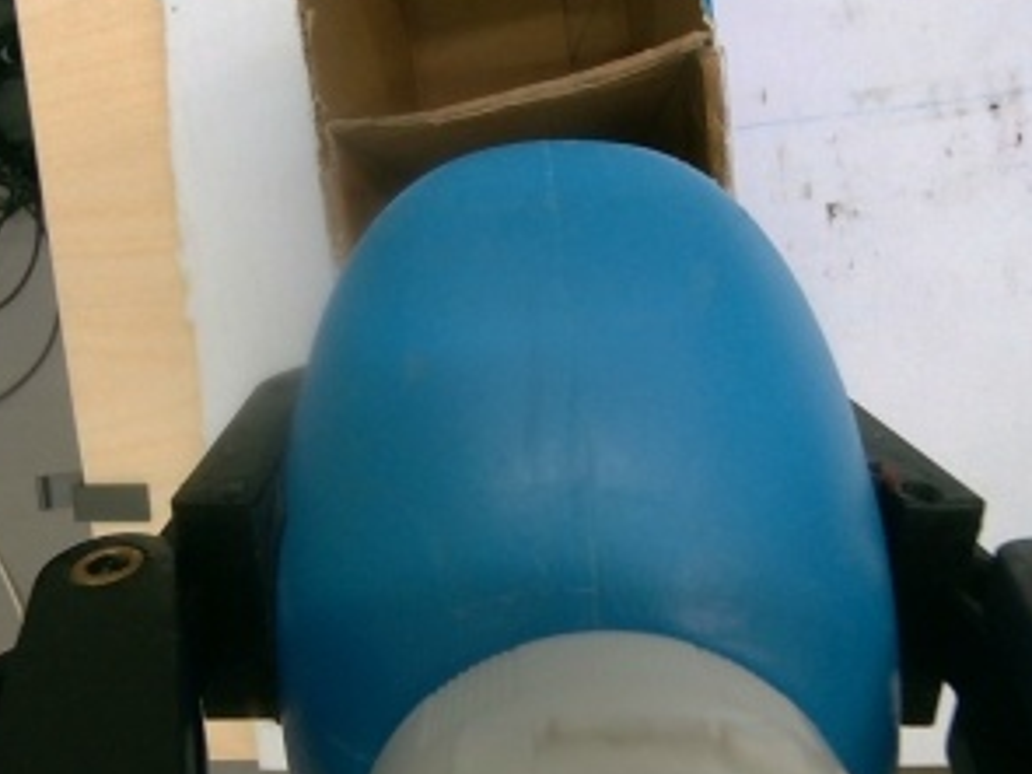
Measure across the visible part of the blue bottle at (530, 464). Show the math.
Real span ≈ 6.0 cm
Opposite edges: (288, 464), (865, 464)
Span in pixels = 865 - 288 = 577 px
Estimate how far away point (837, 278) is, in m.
0.334
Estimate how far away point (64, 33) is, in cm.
38.5
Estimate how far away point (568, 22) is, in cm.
33.3
